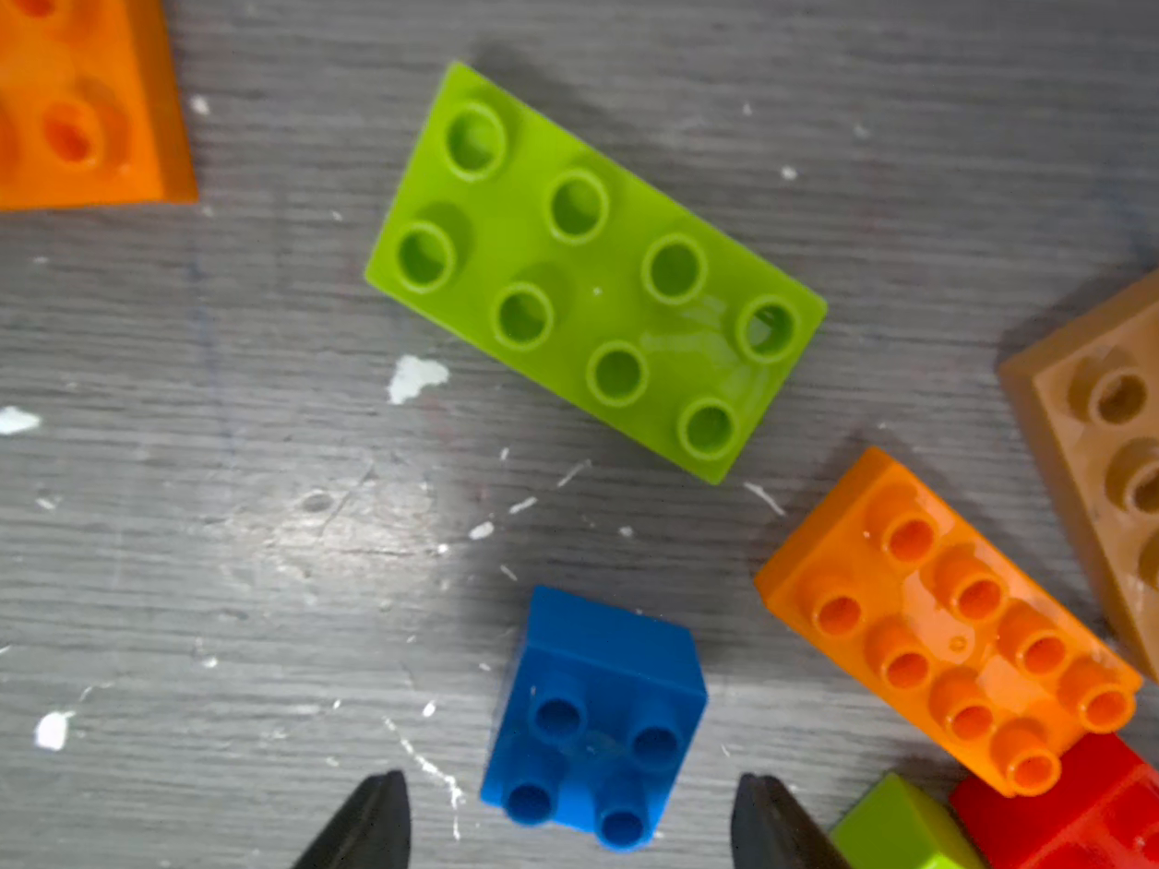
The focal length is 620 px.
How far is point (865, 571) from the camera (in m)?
0.10
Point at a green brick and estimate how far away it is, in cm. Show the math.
Location: (532, 248)
Opposite edges: (407, 168), (772, 398)
Size in the image = sqrt((772 - 407)^2 + (398 - 168)^2) = 431 px
Actual size: about 6.1 cm
Distance = focal length * actual size / size in the image = 620 * 6.1 / 431 = 8.8 cm
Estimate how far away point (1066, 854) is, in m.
0.11
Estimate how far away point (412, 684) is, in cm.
12.2
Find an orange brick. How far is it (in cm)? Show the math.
Location: (889, 582)
Opposite edges: (810, 515), (1071, 745)
Size in the image = sqrt((1071 - 810)^2 + (745 - 515)^2) = 348 px
Actual size: about 6.3 cm
Distance = focal length * actual size / size in the image = 620 * 6.3 / 348 = 11.2 cm
